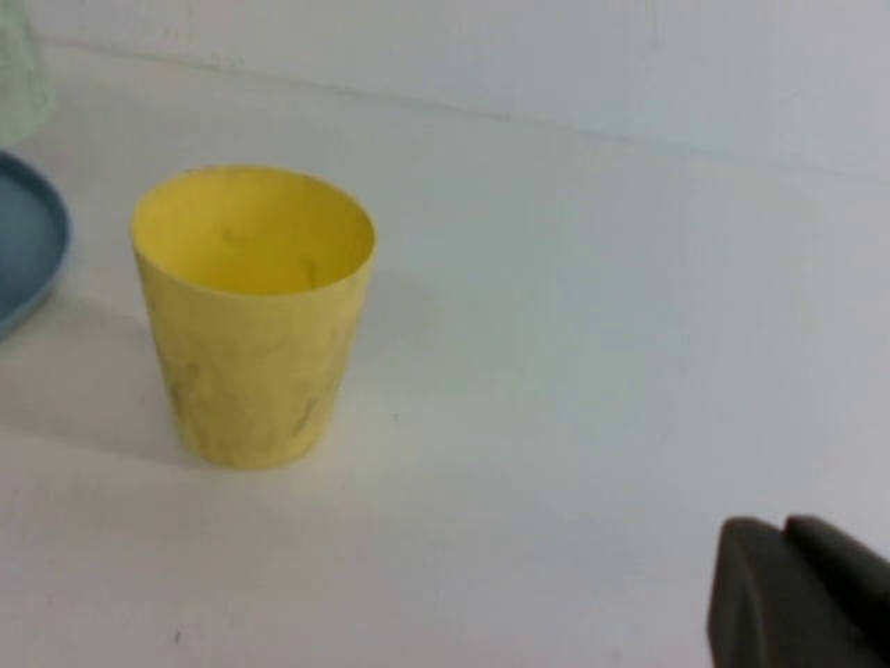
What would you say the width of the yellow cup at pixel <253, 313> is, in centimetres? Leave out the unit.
7.0
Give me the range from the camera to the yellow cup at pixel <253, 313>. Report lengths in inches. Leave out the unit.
9.7
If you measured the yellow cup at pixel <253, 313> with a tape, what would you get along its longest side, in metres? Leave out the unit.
0.107
